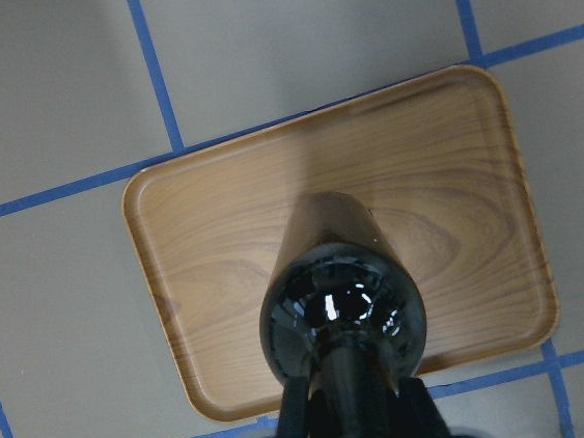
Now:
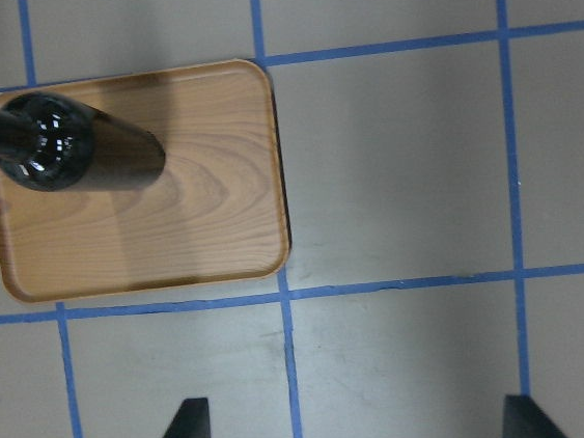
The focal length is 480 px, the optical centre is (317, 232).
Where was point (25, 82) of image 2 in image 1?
[170, 148]
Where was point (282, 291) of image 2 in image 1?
[548, 358]
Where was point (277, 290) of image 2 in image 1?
[541, 358]
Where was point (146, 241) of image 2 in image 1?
hidden
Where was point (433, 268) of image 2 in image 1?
out of view
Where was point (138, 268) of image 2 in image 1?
hidden
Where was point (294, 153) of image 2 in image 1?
[542, 176]
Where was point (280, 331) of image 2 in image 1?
[553, 410]
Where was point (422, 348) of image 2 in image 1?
out of view
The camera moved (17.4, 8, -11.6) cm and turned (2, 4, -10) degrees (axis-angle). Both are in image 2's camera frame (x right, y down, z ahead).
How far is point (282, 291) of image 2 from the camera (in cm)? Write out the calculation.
Same point in image 1: (548, 358)
Lens distortion: small
Without the rotation = (548, 358) rotated by (-2, -4, 10) degrees = (484, 407)
Parallax in x = 484 − 282 = 202 px
Pixels from centre = 484 − 317 = 167 px
Depth = (focal length × move right − pixels from centre × move ahead) ÷ parallax = (480 × 17.4 − 167 × (-11.6)) ÷ 202 = (8352 − (-1937.2)) ÷ 202 = 10289.2 ÷ 202 = 50.9 cm
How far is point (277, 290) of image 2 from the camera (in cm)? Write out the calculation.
Same point in image 1: (541, 358)
Lens distortion: small
Without the rotation = (541, 358) rotated by (-2, -4, 10) degrees = (478, 406)
Parallax in x = 478 − 277 = 201 px
Pixels from centre = 478 − 317 = 161 px
Depth = (focal length × move right − pixels from centre × move ahead) ÷ parallax = (480 × 17.4 − 161 × (-11.6)) ÷ 201 = (8352 − (-1867.6)) ÷ 201 = 10219.6 ÷ 201 = 50.8 cm
